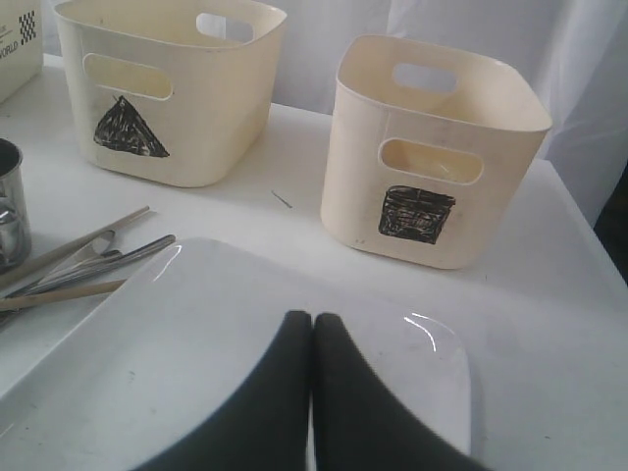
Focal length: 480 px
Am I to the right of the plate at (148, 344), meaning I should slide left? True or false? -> true
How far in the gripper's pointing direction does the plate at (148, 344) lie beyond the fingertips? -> 185 millimetres from the fingertips.
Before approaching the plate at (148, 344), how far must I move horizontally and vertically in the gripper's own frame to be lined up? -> The gripper should go 111 millimetres to the left and 129 millimetres down.
